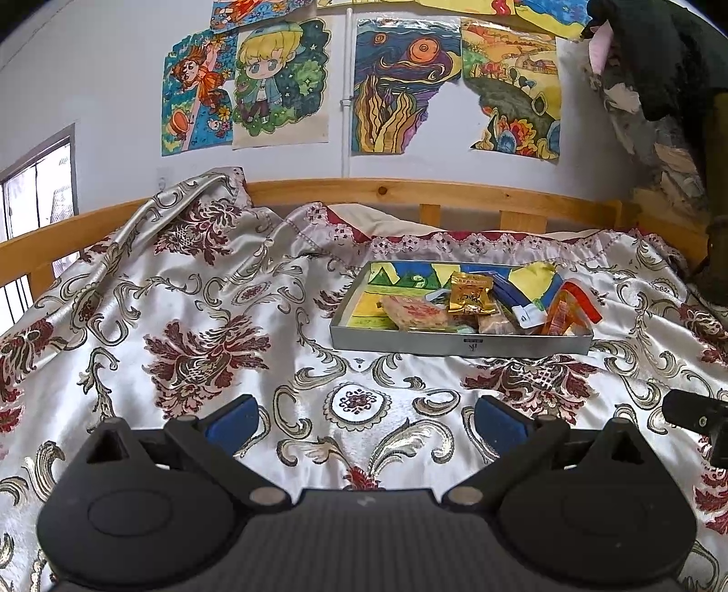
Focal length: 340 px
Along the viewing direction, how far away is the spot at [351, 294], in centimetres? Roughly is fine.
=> about 54 centimetres
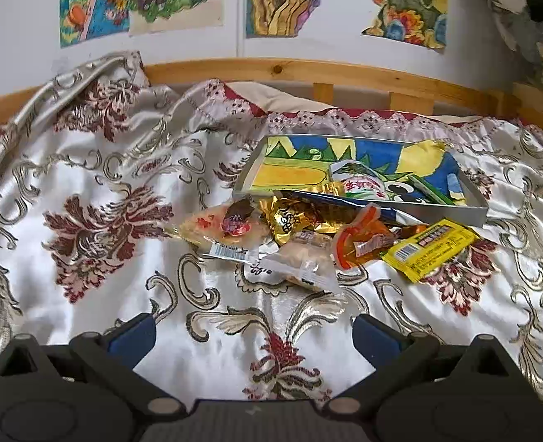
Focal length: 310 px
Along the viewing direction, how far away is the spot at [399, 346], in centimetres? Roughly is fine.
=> about 9 centimetres
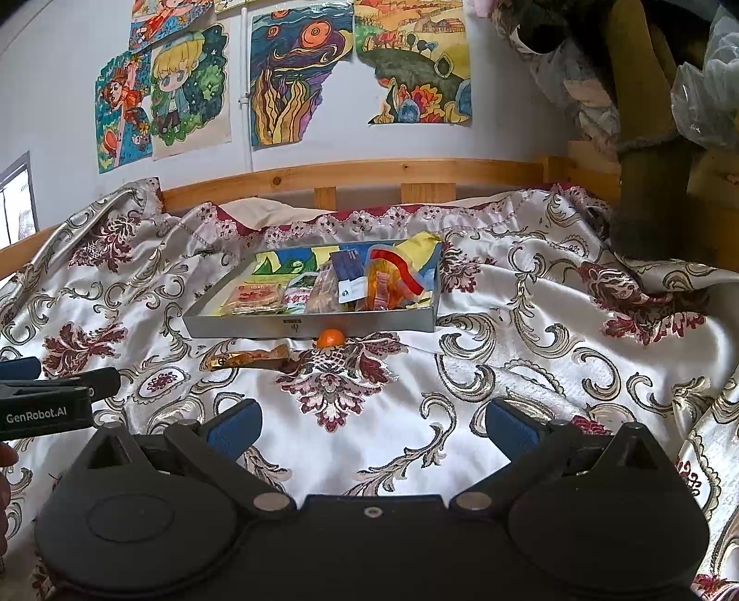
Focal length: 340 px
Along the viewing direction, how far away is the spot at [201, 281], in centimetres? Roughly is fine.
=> about 60 centimetres
